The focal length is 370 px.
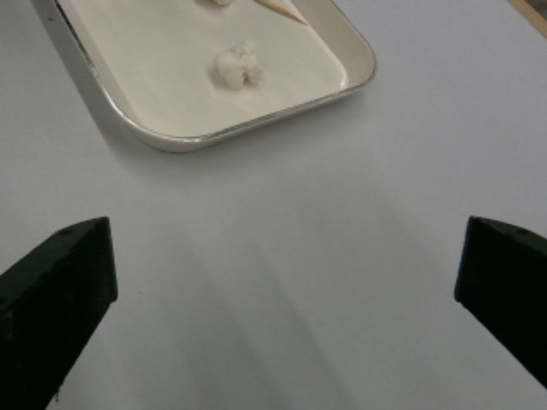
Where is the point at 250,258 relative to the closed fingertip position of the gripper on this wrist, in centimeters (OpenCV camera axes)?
(-1.1, 1.6, 3.9)

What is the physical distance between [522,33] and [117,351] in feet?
1.30

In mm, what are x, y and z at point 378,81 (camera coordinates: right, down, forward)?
(65, -78, 236)

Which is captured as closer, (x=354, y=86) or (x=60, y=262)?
(x=60, y=262)

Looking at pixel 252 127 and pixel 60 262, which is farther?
pixel 252 127

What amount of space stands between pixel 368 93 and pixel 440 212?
8.2 cm

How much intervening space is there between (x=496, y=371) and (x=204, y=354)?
0.13 m

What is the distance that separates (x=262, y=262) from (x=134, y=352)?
0.193 ft

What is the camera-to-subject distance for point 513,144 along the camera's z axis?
253 mm

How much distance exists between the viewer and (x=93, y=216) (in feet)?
0.45

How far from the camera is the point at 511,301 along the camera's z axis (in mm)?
78

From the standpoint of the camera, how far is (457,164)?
0.737ft

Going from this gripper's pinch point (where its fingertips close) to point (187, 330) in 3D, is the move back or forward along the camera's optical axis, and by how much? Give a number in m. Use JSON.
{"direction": "forward", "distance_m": 0.018}

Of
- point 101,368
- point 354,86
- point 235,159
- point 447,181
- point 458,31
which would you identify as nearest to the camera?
point 101,368

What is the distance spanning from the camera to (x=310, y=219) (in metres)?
0.17

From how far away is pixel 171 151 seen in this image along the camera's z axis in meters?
0.16

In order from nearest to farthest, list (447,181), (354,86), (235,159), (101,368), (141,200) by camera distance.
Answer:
(101,368) → (141,200) → (235,159) → (354,86) → (447,181)

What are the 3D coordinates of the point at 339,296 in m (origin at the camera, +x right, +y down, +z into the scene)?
(0.027, 0.039, 0.158)

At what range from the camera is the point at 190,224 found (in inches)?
5.90

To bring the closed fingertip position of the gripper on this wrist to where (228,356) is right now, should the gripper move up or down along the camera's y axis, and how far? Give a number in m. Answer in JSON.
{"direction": "down", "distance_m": 0.048}

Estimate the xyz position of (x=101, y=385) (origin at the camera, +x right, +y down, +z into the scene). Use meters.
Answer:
(-0.055, 0.057, 0.114)

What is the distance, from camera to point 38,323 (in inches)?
2.38

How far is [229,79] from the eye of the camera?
18.1cm

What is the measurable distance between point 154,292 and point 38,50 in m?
0.13

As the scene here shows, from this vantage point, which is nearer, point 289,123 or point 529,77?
point 289,123

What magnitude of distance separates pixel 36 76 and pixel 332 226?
149mm

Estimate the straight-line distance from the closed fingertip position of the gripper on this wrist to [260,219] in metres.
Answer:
0.05
